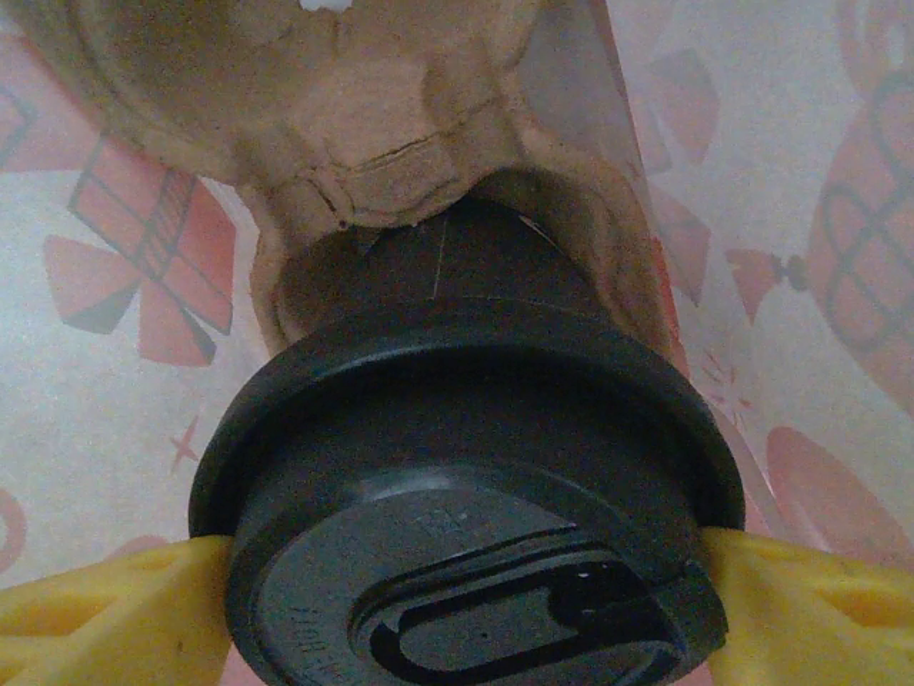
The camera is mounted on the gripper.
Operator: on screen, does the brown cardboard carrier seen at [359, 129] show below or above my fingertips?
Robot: The brown cardboard carrier seen at [359, 129] appears above the fingertips in the shot.
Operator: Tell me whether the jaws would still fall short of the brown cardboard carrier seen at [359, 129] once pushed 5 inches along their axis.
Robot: no
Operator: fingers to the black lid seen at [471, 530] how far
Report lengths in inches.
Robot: Close to 1.0 inches.
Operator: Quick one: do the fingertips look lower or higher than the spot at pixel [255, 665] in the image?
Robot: The fingertips are higher in the image.
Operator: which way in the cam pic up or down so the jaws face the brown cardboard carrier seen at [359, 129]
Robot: Shift up.
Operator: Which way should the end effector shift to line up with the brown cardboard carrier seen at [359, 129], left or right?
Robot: Confirmed: left.
